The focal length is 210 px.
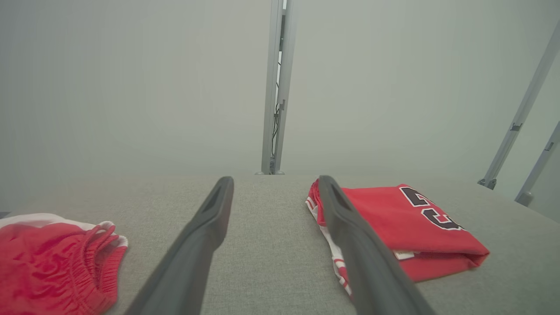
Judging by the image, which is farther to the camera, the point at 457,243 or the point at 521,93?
the point at 521,93

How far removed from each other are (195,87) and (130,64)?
180mm

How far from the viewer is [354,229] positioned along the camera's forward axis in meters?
0.075

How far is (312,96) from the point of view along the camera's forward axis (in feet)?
2.316

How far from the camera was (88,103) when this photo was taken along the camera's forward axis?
0.593 meters

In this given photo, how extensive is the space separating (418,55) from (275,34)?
0.479m

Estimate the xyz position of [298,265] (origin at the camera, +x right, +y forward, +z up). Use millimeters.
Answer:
(20, 255, -116)

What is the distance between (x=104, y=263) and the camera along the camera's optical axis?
8.69 inches

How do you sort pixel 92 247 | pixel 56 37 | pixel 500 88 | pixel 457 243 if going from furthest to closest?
pixel 500 88 → pixel 56 37 → pixel 457 243 → pixel 92 247

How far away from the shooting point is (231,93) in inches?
25.79

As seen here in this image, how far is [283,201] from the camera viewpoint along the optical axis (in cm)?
38.0

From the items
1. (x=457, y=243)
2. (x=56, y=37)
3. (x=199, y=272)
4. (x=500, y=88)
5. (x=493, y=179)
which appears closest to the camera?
(x=199, y=272)

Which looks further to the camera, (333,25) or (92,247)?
(333,25)

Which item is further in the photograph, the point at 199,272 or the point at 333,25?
the point at 333,25

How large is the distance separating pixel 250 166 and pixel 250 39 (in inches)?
15.57

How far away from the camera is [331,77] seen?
0.689 metres

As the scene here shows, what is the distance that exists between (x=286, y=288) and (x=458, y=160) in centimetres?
101.1

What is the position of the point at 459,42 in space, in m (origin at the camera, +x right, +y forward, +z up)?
(0.599, 0.692, 0.422)

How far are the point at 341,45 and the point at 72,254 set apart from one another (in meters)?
0.759

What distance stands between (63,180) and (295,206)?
79.1cm

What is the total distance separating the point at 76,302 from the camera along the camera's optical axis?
0.559 feet

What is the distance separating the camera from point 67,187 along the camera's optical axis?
376 mm

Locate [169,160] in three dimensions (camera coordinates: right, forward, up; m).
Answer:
(-0.368, 0.705, 0.023)
